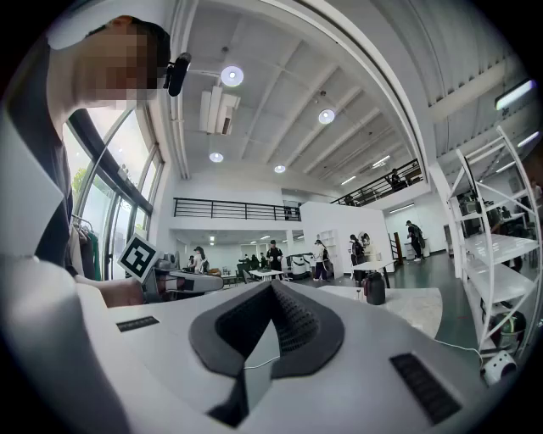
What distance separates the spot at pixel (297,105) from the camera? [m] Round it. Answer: Roughly 3.83 meters.
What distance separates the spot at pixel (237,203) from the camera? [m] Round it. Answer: Roughly 5.54 meters.
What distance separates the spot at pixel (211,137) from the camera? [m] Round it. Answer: Roughly 4.50 meters.
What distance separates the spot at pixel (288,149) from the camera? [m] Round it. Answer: Roughly 6.10 meters.
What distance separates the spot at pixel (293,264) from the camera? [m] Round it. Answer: Roughly 4.95 meters.
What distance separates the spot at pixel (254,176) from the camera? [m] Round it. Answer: Roughly 6.37 meters.
